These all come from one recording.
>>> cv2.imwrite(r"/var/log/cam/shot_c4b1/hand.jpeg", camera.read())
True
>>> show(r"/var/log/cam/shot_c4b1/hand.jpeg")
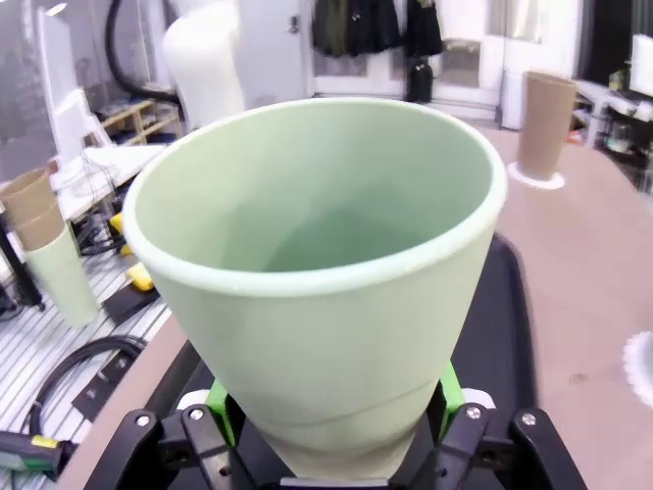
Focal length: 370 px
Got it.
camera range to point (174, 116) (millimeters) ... 2952
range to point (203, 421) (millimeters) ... 101
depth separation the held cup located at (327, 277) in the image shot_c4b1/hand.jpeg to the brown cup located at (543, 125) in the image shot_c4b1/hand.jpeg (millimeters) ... 382
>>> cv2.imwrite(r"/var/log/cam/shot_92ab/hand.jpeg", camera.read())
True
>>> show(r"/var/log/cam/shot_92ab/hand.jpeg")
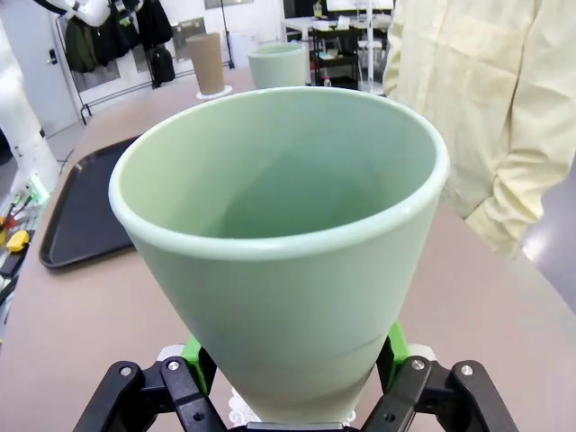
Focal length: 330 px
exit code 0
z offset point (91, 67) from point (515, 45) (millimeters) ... 2485
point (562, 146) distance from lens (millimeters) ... 383
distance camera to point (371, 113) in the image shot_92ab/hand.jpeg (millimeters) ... 100
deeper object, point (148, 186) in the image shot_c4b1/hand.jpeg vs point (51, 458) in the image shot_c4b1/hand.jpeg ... point (51, 458) in the image shot_c4b1/hand.jpeg
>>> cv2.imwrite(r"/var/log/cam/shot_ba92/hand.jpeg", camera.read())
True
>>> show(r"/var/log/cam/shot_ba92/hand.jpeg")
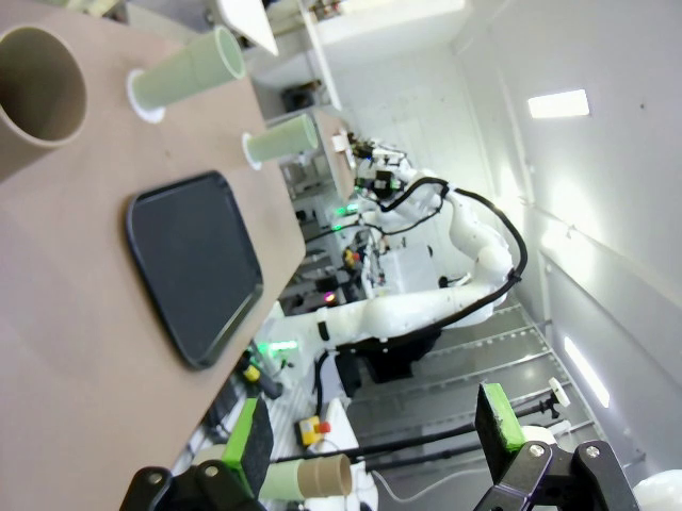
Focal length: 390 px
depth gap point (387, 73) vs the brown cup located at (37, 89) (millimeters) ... 4552
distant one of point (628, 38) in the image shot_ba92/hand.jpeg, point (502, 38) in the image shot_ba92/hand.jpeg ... point (502, 38) in the image shot_ba92/hand.jpeg
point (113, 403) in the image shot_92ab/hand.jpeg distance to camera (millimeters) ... 78
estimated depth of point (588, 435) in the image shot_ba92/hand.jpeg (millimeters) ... 2912
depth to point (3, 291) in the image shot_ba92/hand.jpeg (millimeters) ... 245
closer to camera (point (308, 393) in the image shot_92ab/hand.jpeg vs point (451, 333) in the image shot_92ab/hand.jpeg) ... point (308, 393) in the image shot_92ab/hand.jpeg
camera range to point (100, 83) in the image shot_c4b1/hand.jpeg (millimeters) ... 2570
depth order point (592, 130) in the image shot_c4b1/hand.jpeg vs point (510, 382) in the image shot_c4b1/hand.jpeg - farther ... point (592, 130) in the image shot_c4b1/hand.jpeg
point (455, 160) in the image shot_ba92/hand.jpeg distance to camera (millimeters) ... 4980
